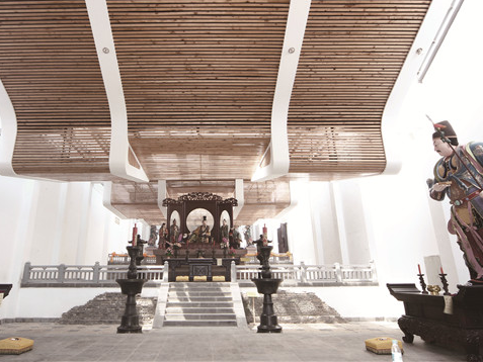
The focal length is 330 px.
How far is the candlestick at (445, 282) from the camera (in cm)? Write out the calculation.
Edges: (441, 266), (447, 295)
Real size ≈ 38.6 cm
Apparent size = sqrt((447 - 441)^2 + (295 - 266)^2) = 30 px
Distance from the camera = focal length * real size / apparent size = 330 * 38.6 / 30 = 424.6 cm
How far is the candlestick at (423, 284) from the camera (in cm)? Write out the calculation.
Edges: (420, 273), (425, 293)
Real size ≈ 29.0 cm
Apparent size = sqrt((425 - 420)^2 + (293 - 273)^2) = 21 px
Distance from the camera = focal length * real size / apparent size = 330 * 29.0 / 21 = 455.7 cm
